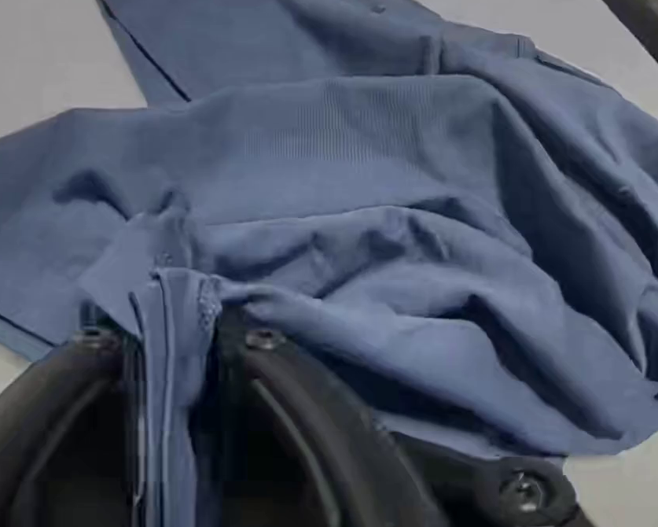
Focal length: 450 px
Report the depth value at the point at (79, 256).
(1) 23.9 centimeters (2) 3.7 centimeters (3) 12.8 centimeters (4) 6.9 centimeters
3
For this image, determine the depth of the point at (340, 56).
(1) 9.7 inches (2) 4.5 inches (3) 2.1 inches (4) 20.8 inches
1
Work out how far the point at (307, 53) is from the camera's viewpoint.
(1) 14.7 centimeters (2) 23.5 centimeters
2
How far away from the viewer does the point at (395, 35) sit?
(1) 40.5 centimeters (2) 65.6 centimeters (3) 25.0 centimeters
3
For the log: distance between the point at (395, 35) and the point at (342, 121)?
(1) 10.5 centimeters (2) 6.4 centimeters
1
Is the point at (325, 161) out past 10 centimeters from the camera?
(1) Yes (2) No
1
